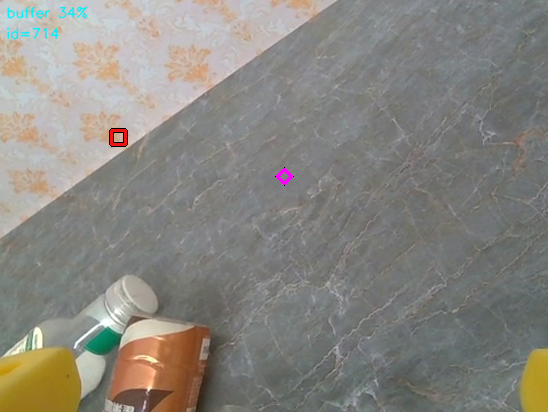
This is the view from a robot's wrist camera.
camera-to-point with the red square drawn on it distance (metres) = 0.567
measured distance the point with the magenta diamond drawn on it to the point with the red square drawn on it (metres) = 0.285
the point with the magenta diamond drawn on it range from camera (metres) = 0.376
